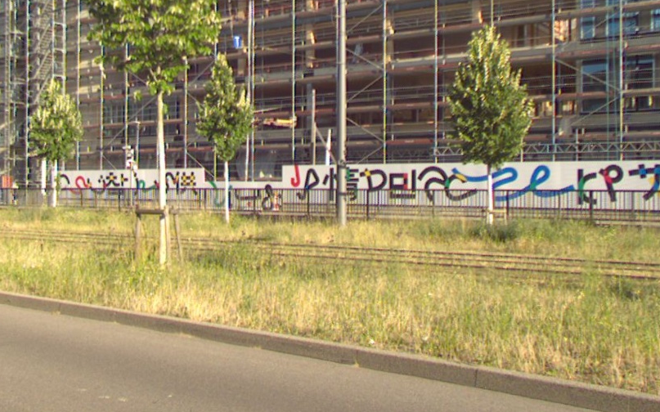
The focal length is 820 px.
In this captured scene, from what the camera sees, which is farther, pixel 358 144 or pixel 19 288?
pixel 358 144

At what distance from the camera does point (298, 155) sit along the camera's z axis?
52.5 m

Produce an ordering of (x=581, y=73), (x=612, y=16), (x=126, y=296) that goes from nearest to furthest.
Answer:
(x=126, y=296) < (x=612, y=16) < (x=581, y=73)

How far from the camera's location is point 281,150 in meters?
51.2

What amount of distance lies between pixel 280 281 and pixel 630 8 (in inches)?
1403

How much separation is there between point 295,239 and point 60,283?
15476 millimetres

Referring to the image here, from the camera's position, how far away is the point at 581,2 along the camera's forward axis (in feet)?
146

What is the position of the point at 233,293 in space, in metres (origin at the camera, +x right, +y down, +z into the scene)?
(-1.15, 0.99, 9.55)

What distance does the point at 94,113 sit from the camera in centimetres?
6193

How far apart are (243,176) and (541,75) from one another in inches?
756

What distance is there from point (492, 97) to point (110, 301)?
18.0 meters

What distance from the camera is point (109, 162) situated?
199 feet

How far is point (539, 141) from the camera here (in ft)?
145

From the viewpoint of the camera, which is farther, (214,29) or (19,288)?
(214,29)

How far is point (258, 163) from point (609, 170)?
23883mm

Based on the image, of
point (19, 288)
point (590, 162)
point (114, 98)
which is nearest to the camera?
point (19, 288)

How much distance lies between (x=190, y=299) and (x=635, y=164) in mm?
31180

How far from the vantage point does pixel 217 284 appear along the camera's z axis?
11.2 metres

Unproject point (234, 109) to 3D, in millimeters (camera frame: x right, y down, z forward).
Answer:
(-3619, -3518, 30371)

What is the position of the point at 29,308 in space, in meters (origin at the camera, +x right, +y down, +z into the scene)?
(-3.50, 1.18, 9.16)

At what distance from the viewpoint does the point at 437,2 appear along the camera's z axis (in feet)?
158

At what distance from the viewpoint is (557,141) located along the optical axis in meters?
43.6

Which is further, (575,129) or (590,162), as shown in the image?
(575,129)
